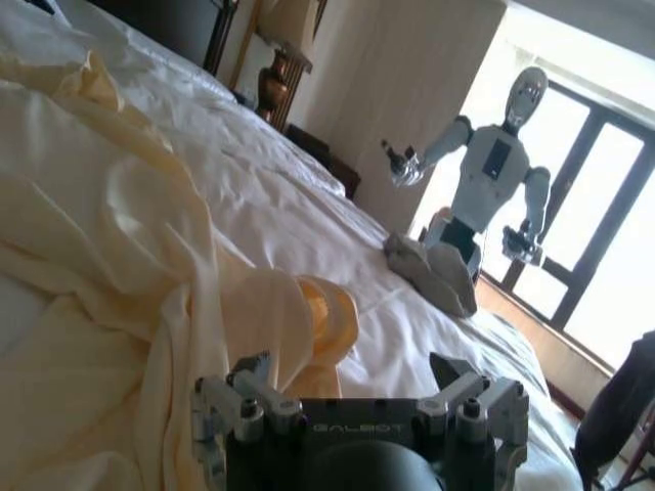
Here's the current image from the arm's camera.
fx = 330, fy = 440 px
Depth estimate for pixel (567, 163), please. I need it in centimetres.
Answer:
383.6
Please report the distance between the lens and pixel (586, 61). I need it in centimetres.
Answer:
325.1
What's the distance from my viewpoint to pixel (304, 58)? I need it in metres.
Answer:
2.271
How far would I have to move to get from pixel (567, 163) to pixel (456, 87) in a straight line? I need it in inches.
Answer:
66.2
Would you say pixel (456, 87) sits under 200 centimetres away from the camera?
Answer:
No.
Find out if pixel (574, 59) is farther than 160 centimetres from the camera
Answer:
Yes.
